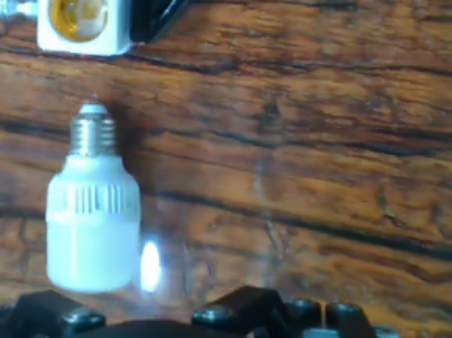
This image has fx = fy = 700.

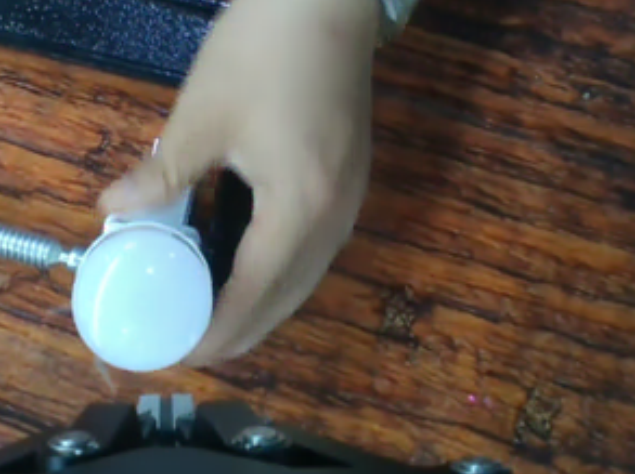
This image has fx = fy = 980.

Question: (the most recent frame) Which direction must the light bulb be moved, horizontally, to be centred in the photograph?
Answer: right

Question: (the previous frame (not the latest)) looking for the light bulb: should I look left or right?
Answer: left

